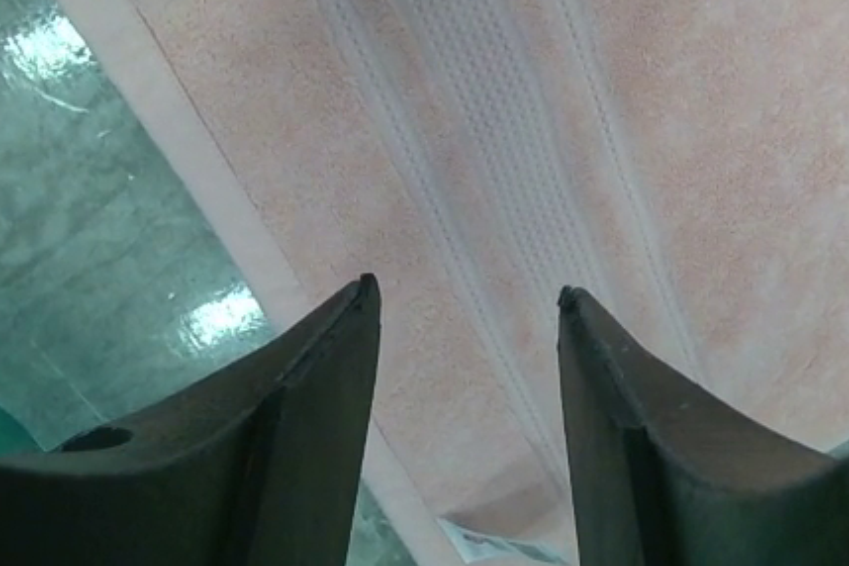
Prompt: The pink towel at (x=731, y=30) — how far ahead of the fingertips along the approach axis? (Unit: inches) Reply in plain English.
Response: Approximately 5.4 in.

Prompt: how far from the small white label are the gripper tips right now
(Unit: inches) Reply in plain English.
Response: About 7.9 in straight-line.

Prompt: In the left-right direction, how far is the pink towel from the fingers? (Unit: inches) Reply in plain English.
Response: Looks like 3.3 in right.

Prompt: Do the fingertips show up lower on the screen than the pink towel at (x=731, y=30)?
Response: Yes.

